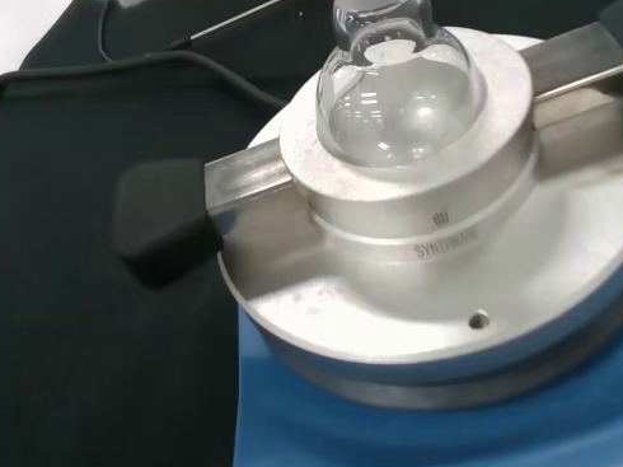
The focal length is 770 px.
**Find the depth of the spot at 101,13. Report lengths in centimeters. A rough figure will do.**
61 centimeters.

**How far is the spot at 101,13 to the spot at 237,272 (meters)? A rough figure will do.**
Estimated: 0.42 meters.

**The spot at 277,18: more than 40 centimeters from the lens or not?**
Yes.

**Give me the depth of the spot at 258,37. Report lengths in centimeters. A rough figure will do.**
Around 52 centimeters.

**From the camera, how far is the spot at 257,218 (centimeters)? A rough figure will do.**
The depth is 26 centimeters.

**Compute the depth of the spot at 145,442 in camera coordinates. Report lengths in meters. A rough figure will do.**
0.33 meters.

